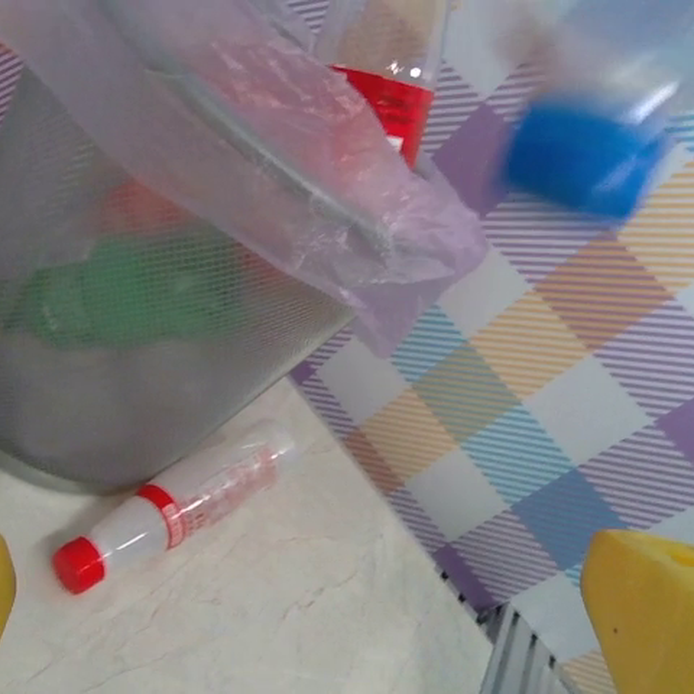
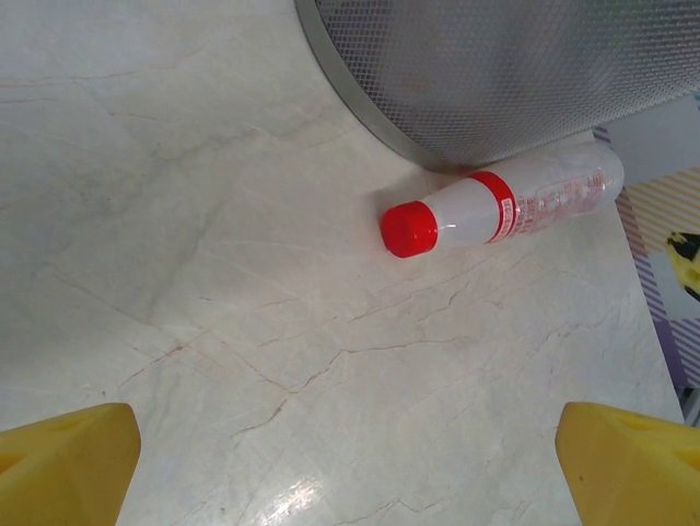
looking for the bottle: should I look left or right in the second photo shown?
right

